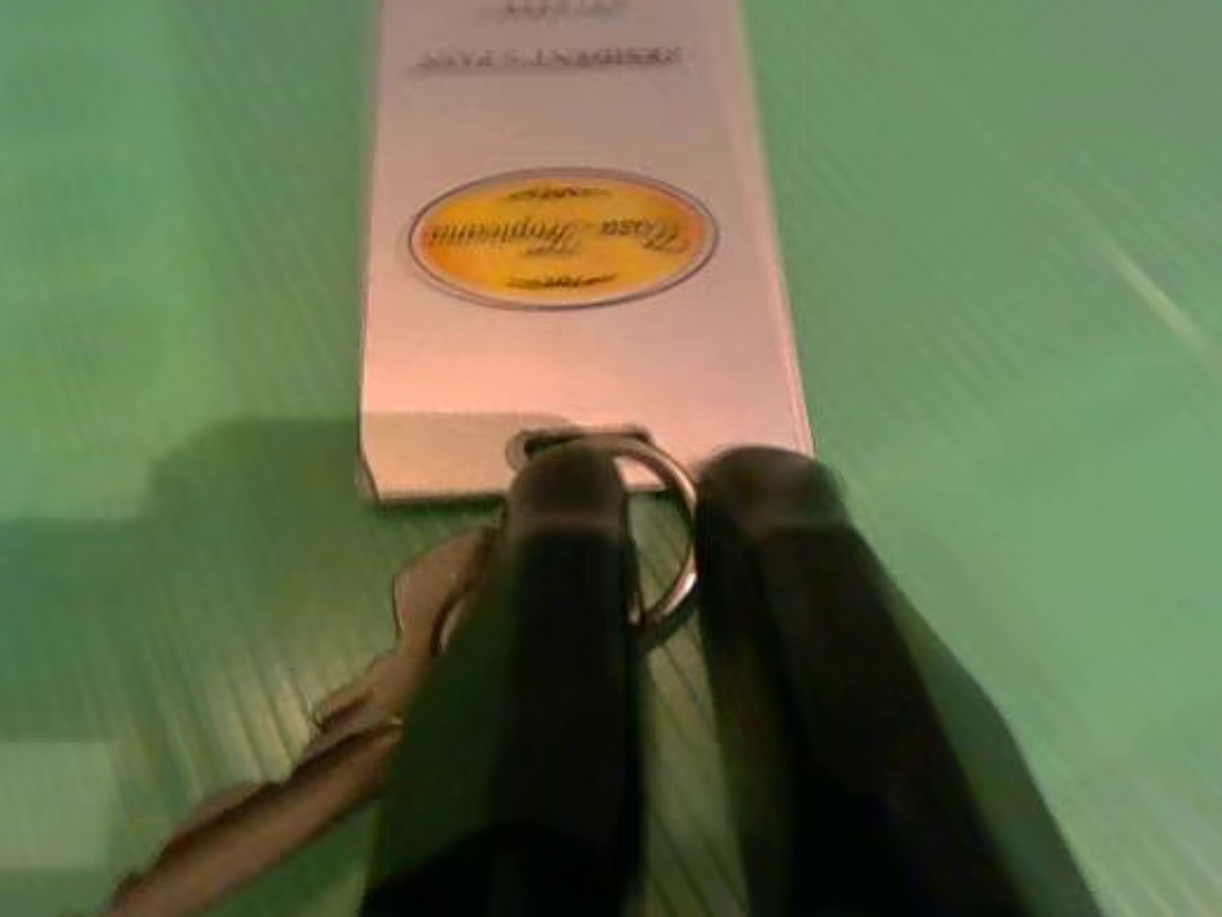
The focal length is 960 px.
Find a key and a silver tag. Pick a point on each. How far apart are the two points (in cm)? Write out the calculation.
Key: pixel (278, 840), depth ≈ 8.7 cm
Silver tag: pixel (562, 219), depth ≈ 11.4 cm
Difference in the image plane ≈ 6.7 cm
Depth difference = 11.4 − 8.7 = 2.7 cm
Distance = √(difference in the image plane² + depth difference²) = √(6.7² + 2.7²) = 7.2 cm
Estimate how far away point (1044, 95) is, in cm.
13.1
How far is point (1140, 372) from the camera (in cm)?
11.3
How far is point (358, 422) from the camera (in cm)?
10.7
